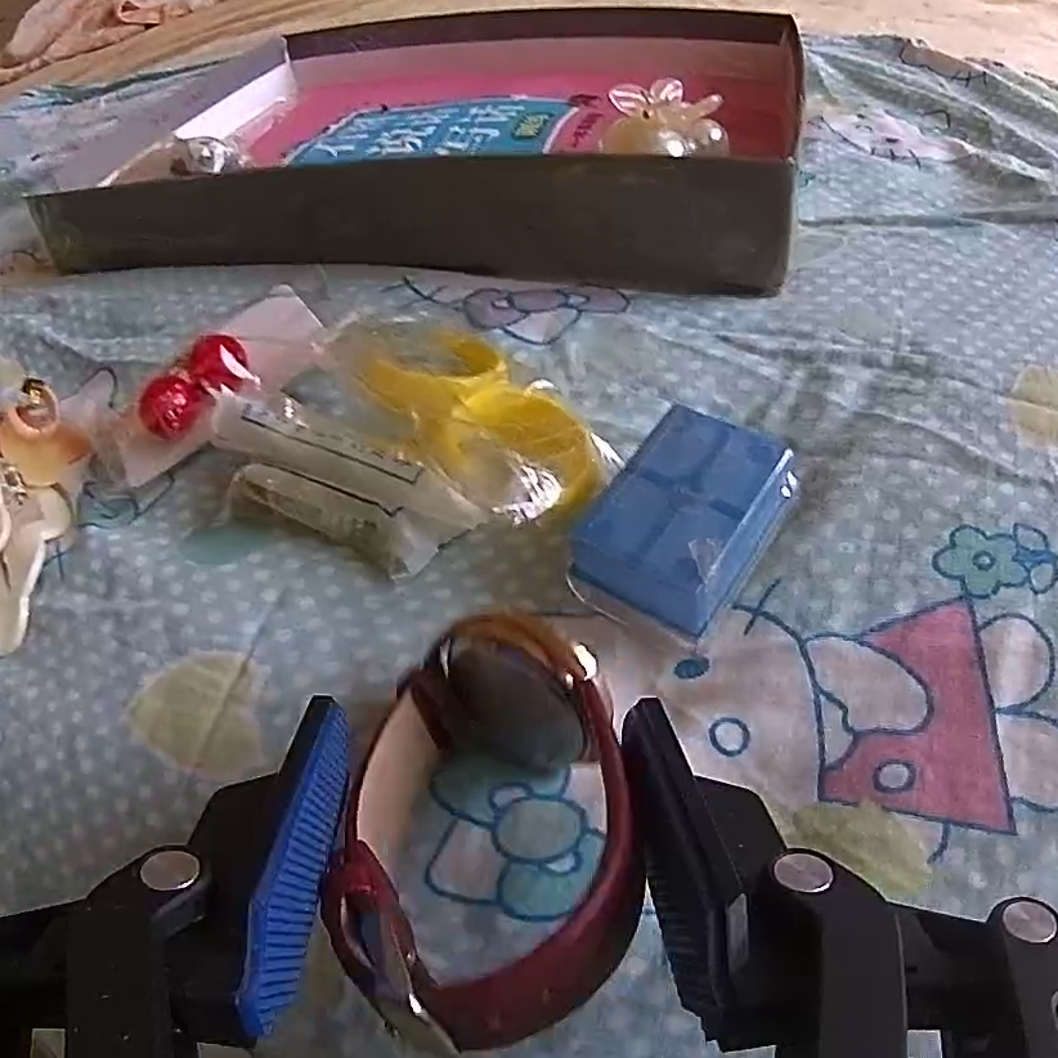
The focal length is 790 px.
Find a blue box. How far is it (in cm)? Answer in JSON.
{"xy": [667, 546], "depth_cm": 14.4}
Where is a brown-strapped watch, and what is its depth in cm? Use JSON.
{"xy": [509, 686], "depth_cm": 13.4}
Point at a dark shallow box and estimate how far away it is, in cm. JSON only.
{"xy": [395, 99], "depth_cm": 37.3}
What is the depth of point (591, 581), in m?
0.153
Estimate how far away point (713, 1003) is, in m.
0.061
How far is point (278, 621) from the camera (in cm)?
16.9
